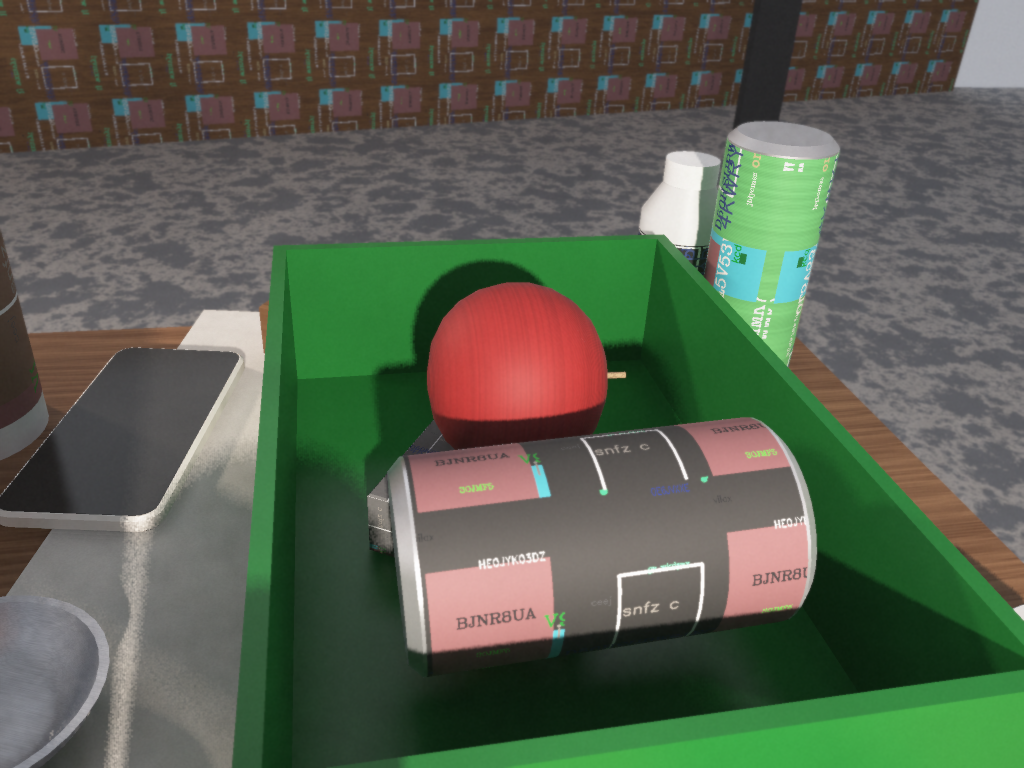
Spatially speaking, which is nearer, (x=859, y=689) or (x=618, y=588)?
(x=618, y=588)

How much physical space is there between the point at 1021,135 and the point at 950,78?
96.9 cm

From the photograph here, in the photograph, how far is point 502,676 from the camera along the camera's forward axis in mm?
300

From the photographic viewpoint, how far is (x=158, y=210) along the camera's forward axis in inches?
113.69

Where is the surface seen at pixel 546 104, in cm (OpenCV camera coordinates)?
(16.1, -130.8, 414.6)

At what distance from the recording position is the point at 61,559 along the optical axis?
0.343 m

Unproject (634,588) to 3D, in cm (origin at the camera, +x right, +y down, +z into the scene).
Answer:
(3.4, 5.7, 24.9)

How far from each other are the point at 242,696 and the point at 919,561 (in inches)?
7.67

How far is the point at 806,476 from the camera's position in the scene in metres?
0.327

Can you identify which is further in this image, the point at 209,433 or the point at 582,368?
the point at 209,433

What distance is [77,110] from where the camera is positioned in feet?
11.021

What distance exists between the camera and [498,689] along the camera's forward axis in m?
0.295

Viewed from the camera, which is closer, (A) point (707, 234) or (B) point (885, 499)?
(B) point (885, 499)

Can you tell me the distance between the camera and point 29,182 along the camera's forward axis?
306.1 cm

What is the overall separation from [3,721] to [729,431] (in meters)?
0.242

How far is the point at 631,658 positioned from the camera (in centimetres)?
31.0

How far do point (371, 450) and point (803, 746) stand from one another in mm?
249
